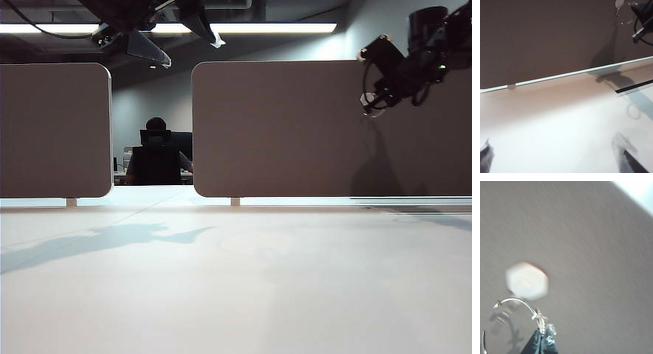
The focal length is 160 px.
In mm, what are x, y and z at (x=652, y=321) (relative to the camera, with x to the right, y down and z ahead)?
(72, 45, 143)

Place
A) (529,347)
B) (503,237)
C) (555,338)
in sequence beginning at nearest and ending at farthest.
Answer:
(529,347) < (503,237) < (555,338)

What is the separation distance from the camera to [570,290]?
134mm

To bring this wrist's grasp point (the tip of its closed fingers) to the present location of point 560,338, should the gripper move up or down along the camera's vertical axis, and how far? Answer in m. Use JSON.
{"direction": "down", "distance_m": 0.029}

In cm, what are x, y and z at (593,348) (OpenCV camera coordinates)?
(2.5, 7.5, 15.4)

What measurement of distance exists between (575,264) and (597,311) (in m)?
0.045

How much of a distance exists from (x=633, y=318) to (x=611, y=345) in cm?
3.3

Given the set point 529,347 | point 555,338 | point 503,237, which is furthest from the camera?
point 555,338

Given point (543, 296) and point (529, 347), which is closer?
point (529, 347)

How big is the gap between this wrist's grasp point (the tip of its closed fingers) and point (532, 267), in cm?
5.0

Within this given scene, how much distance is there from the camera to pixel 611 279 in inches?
5.17

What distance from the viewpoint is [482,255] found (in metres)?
0.122

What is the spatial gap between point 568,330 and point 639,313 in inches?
2.44

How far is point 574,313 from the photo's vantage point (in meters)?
0.142

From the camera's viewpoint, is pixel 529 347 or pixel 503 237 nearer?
pixel 529 347

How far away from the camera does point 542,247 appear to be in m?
0.121

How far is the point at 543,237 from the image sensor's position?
119mm

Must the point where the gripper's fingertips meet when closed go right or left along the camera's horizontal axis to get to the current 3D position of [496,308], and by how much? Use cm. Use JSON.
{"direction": "left", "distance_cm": 4.8}

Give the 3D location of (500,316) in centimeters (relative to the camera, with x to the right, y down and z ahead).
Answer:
(-5.9, 4.4, 14.4)

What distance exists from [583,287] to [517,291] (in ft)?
0.179

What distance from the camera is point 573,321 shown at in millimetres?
145

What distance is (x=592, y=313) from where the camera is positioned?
0.462 ft

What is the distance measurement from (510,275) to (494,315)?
4.3cm

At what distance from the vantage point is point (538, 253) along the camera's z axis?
0.123 meters

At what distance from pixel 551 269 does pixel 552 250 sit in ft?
0.049

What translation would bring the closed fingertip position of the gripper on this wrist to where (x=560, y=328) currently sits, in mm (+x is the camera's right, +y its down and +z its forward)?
(8, 18, 53)

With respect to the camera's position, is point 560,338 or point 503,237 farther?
point 560,338
